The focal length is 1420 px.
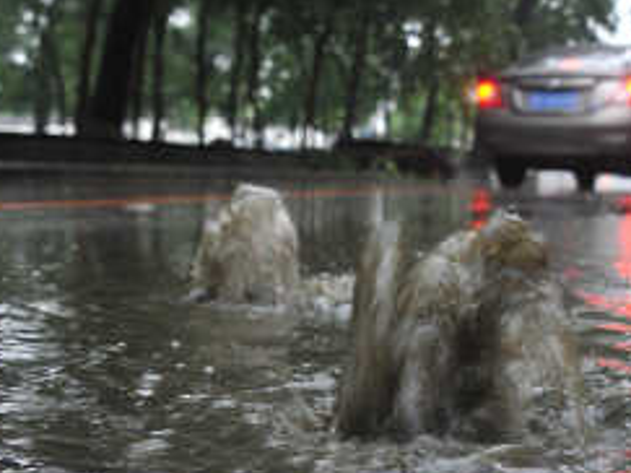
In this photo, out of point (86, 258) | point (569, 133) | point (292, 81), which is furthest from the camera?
point (292, 81)

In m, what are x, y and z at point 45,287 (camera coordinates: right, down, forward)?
(-1.07, 0.20, 5.84)

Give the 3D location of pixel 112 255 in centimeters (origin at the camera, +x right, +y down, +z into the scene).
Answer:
(-105, 10, 758)

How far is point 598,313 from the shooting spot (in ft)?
16.5

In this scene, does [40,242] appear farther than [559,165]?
No

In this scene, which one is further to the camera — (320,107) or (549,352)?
(320,107)

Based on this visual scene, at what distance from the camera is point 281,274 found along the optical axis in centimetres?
537

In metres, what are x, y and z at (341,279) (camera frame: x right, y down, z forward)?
(0.11, 0.17, 5.71)

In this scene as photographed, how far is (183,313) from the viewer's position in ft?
16.4

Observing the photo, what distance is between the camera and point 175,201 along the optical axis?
15101mm

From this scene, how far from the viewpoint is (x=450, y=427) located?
2.80 meters

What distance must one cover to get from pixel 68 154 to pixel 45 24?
31352mm

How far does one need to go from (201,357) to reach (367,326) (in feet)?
3.67

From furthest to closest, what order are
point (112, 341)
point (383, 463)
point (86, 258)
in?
point (86, 258) > point (112, 341) > point (383, 463)

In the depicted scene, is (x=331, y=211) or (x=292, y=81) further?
(x=292, y=81)

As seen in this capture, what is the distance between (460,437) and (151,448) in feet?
1.94

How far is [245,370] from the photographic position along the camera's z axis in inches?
146

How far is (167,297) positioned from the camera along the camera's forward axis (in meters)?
5.53

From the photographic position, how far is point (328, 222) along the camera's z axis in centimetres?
1146

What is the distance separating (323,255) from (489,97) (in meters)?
9.78

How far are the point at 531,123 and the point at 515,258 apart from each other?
558 inches

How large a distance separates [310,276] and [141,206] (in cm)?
747

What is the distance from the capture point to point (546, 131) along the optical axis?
55.2ft
